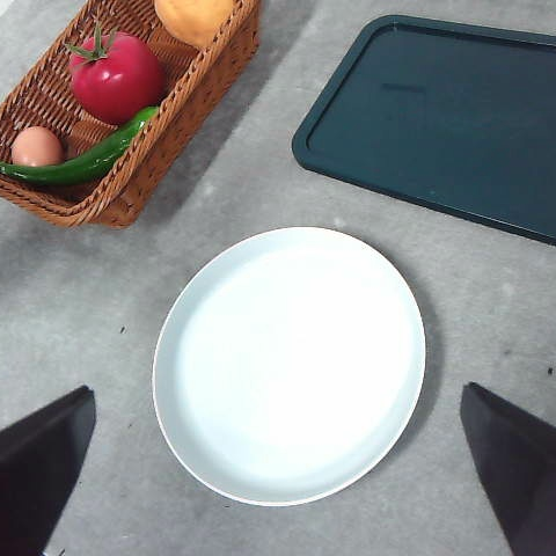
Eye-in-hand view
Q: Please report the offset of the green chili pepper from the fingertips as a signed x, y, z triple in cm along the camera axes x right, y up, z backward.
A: (-17.7, 13.0, -33.8)
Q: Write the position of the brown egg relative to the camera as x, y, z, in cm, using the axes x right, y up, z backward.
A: (-22.1, 11.7, -48.0)
